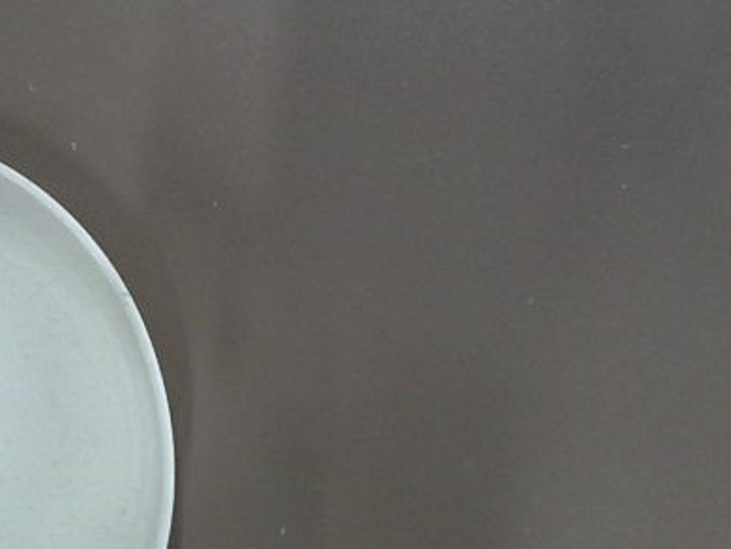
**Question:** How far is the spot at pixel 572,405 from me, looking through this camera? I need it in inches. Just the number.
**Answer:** 10.5

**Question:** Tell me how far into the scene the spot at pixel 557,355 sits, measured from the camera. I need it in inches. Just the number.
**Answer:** 10.6

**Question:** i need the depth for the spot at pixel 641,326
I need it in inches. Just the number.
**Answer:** 10.5

